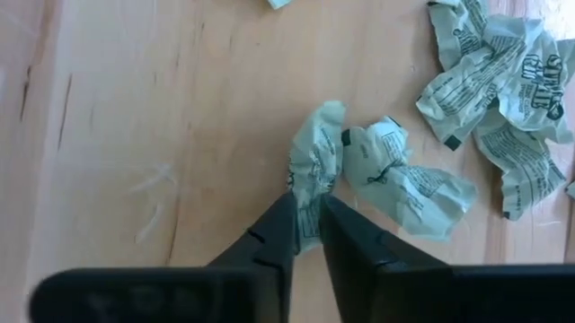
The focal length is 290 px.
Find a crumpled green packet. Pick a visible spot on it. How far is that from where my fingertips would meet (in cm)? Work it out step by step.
Where the fingertips would meet: pixel (313, 210), depth ≈ 10.9 cm
Crumpled green packet: pixel (316, 161), depth ≈ 9.9 cm
Forward = object depth − fingertip depth = 9.9 − 10.9 = -1.0 cm
Right of the fingertips ≈ 0.0 cm
Down from the fingertips ≈ -1.8 cm
Distance = √(forward² + right² + down²) = √((-1.0)² + 0.0² + (-1.8)²) = 2.1 cm
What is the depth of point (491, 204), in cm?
12.7
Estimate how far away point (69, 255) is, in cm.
9.7
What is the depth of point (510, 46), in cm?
11.2
